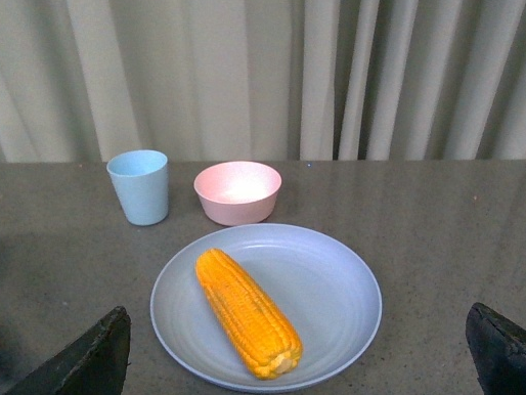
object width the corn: 5 cm
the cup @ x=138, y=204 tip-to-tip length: 10 cm
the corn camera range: 34 cm
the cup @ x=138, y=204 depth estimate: 53 cm
